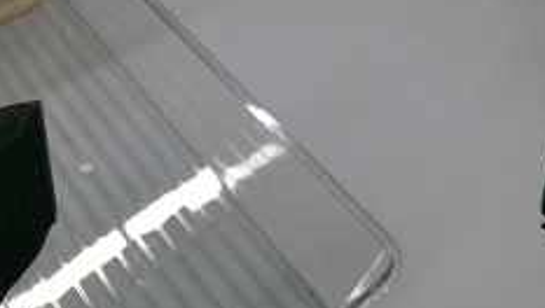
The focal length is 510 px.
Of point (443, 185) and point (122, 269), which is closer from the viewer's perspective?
point (122, 269)

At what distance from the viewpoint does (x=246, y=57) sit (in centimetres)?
28.7

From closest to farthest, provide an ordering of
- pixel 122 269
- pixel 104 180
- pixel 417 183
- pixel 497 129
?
pixel 122 269
pixel 104 180
pixel 417 183
pixel 497 129

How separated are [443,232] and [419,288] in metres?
0.032

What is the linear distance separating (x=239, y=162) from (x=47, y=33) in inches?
5.29

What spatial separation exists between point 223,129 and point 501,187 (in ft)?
0.475

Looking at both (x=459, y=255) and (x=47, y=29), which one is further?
(x=47, y=29)

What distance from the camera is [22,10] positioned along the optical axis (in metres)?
0.285

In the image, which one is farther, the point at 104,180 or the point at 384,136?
the point at 384,136

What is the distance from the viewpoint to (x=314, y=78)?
0.286 meters

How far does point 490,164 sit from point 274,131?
0.374 ft

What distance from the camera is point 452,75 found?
29.9 centimetres

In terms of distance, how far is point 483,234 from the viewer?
9.65 inches

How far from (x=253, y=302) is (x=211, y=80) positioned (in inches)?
4.77

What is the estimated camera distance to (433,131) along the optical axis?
0.275m

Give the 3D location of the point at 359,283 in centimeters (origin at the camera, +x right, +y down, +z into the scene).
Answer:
(3.8, 5.6, 22.5)

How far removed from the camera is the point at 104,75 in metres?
0.268

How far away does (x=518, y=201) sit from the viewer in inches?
10.14

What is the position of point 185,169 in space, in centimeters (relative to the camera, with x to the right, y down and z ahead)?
(-4.2, 0.7, 24.5)

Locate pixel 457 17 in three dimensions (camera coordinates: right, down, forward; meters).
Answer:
(0.121, -0.090, 0.327)

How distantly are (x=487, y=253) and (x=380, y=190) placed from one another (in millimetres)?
56

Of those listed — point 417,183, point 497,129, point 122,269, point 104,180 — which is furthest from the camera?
point 497,129

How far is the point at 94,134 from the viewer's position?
0.248 meters
